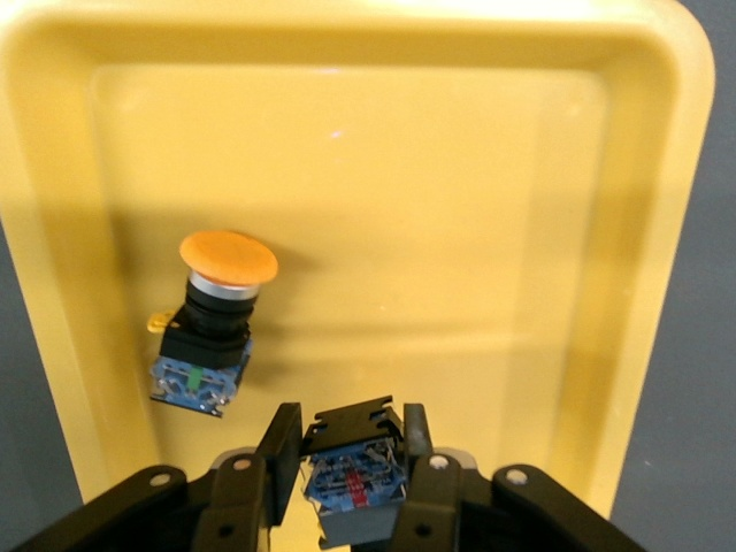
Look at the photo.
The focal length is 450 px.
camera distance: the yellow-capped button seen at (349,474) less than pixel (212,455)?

Yes

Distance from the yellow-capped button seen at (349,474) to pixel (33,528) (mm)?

231 millimeters

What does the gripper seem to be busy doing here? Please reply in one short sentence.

It seems to be moving electrical switch parts into or out of a tray.

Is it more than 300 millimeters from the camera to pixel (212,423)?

No

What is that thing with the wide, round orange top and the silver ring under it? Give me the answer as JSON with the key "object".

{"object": "push button switch"}

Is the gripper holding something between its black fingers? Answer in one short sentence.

Yes, the gripper is holding something between its fingers.

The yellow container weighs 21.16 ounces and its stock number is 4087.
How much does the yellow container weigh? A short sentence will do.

The yellow container weighs 21.16 ounces.

